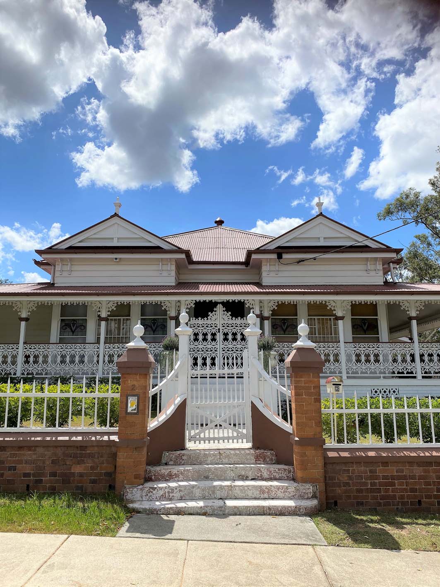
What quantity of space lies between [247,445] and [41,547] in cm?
342

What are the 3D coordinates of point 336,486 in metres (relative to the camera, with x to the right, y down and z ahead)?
(1.47, 2.43, 5.11)

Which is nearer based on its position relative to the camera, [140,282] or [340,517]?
[340,517]

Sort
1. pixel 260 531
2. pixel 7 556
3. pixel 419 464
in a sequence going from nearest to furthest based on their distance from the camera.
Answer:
pixel 7 556, pixel 260 531, pixel 419 464

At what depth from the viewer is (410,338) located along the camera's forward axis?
674 inches

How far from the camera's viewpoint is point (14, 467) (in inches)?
209

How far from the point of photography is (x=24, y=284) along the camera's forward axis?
1619cm

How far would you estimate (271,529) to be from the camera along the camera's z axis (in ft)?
14.4

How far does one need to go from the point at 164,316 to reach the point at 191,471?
10.4 m

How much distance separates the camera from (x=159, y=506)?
15.8ft

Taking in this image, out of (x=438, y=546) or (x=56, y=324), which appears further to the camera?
(x=56, y=324)

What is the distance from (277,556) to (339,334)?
35.5ft

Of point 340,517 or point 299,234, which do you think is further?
point 299,234

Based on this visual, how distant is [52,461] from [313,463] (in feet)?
11.1

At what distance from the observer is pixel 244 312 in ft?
51.5

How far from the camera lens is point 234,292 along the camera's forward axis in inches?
530

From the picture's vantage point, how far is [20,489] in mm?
5270

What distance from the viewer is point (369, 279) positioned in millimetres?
16047

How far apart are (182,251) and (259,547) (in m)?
12.3

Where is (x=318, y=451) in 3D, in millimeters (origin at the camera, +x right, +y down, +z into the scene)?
(1256, 2010, 5160)

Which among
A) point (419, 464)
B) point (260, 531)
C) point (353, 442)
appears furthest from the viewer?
point (353, 442)

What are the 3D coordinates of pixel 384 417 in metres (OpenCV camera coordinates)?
(2.88, 2.16, 7.08)

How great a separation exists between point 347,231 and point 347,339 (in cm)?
433
